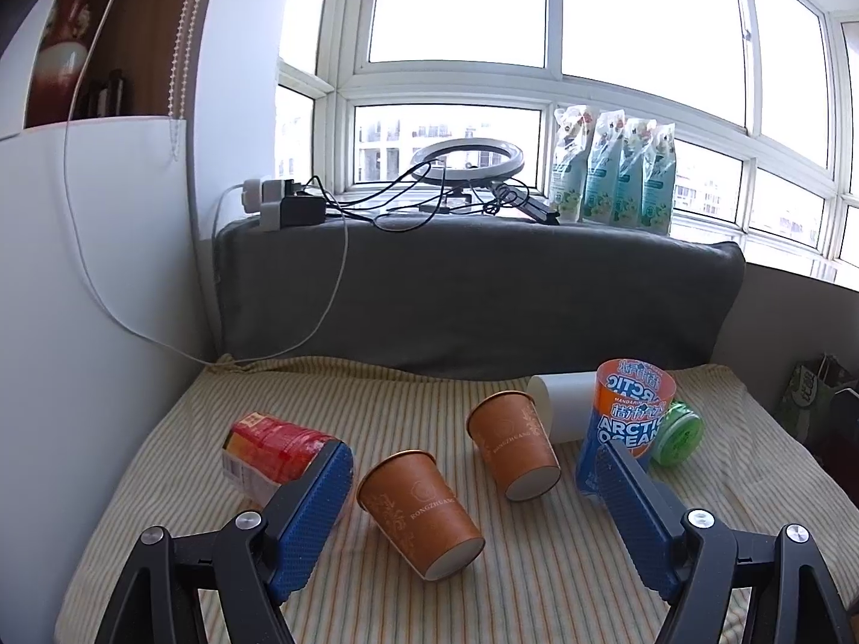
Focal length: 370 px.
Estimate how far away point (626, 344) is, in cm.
54.5
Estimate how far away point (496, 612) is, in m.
0.211
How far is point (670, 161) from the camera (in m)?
0.582
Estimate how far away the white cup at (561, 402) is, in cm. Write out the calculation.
True span: about 6.9 cm
Opposite edges: (559, 375), (564, 443)
Apparent span = sqrt((564 - 559)^2 + (443 - 375)^2) = 68 px
Distance from the camera = focal length * true span / apparent span = 370 * 6.9 / 68 = 37.5 cm
